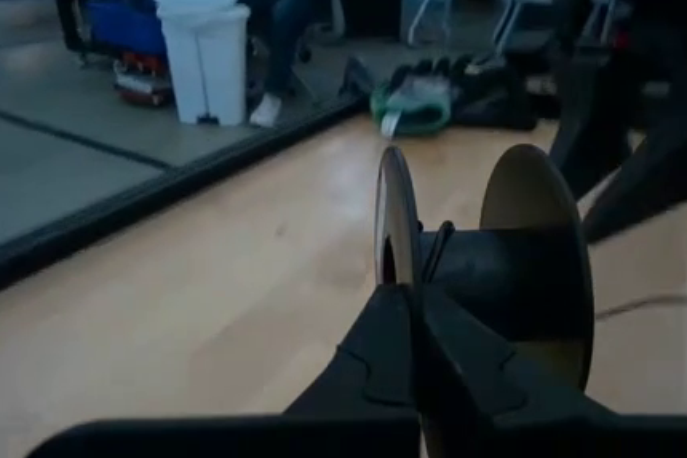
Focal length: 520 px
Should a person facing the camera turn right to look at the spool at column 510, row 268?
No
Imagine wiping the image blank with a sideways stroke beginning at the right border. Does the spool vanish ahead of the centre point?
Yes
